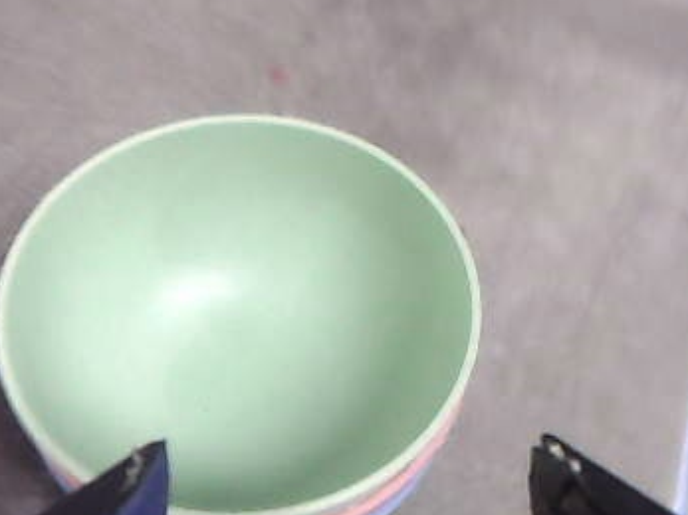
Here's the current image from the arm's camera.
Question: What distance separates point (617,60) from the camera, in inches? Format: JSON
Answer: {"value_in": 20.9}

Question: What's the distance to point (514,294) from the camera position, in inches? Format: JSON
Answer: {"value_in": 17.0}

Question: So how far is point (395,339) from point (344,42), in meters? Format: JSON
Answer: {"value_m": 0.233}

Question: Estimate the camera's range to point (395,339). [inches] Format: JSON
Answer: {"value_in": 13.0}

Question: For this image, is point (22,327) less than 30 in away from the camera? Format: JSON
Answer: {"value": true}

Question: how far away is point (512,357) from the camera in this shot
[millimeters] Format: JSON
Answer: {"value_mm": 412}

